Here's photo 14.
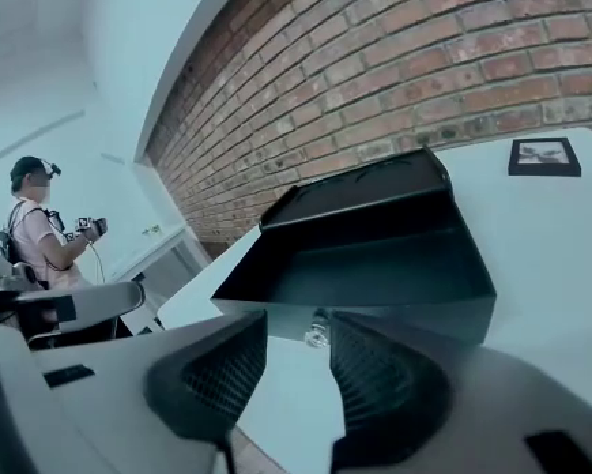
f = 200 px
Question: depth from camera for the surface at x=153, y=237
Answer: 49.0 inches

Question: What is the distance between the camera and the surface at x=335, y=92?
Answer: 18.4 inches

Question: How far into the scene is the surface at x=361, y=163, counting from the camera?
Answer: 22.1 inches

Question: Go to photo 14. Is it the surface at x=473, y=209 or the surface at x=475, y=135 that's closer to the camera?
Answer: The surface at x=473, y=209

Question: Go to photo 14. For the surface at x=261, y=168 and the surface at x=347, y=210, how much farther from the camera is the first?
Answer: 23.3 inches

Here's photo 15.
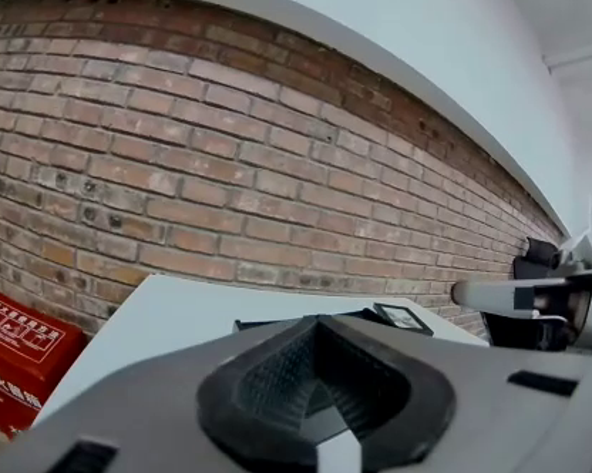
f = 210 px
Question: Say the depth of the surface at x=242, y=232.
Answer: 20.5 inches

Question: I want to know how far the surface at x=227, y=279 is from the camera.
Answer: 21.0 inches

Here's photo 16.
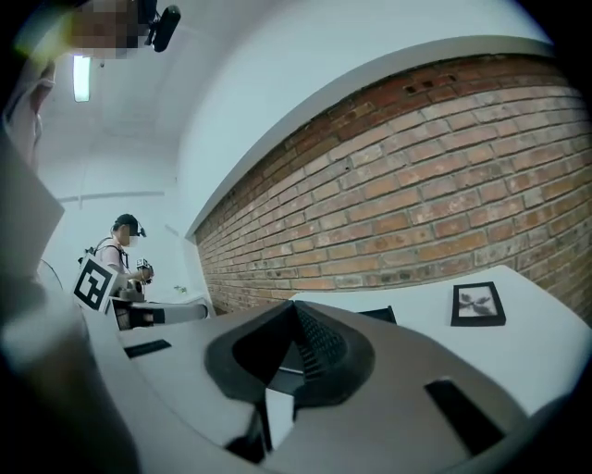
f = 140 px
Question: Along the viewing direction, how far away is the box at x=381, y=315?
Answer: 8.0 inches

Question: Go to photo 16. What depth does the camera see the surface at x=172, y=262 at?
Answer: 54.1 inches

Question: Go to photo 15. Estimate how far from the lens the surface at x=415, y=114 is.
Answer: 23.7 inches

